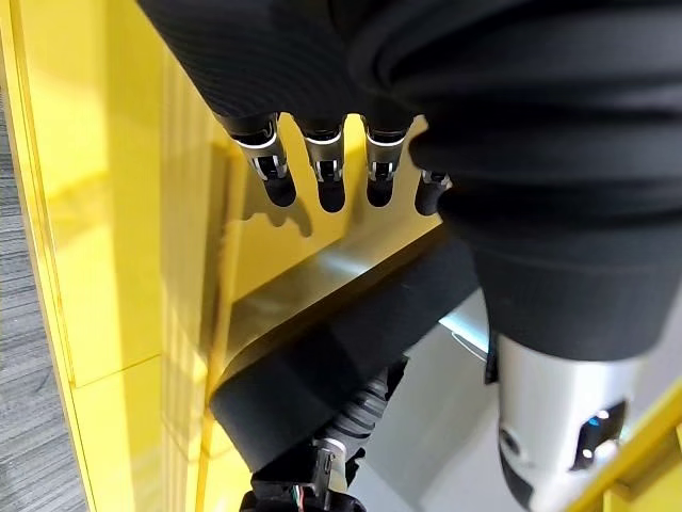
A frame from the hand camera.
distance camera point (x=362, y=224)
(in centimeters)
That's 26.5 centimeters.
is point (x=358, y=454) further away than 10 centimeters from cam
yes
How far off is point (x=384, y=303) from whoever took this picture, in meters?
Estimated at 0.225 meters.
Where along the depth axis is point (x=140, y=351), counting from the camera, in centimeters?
I'd say 68.8 centimeters.
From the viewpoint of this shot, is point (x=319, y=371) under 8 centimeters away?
no
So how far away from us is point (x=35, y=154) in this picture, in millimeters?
Close to 434 millimeters.
